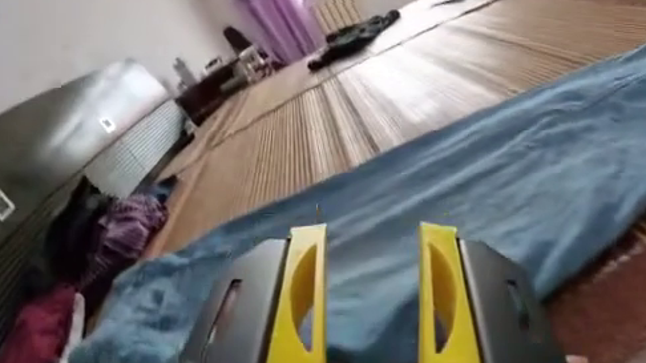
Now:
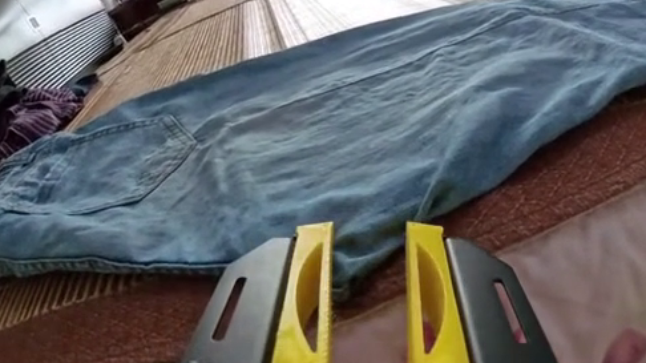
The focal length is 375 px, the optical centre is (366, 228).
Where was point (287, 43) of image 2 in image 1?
[350, 152]
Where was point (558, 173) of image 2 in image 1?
[592, 330]
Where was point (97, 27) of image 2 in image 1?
[167, 116]
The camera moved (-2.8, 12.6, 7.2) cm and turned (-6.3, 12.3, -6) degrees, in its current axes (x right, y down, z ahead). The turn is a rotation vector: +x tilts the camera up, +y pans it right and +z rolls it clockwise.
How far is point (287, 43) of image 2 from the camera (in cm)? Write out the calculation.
Match in image 1: (350, 152)
Lens distortion: too large to triangulate
Estimated depth ~ 76.6 cm
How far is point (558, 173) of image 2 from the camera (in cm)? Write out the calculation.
Match in image 1: (592, 330)
Lens distortion: too large to triangulate
Estimated depth ~ 29.3 cm
